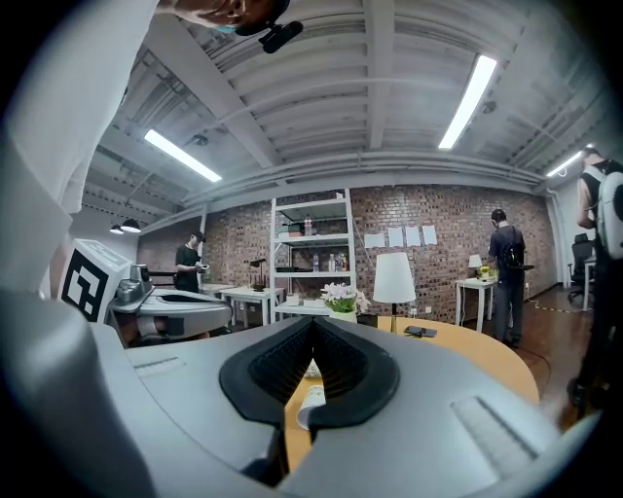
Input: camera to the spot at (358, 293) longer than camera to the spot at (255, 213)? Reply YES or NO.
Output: NO
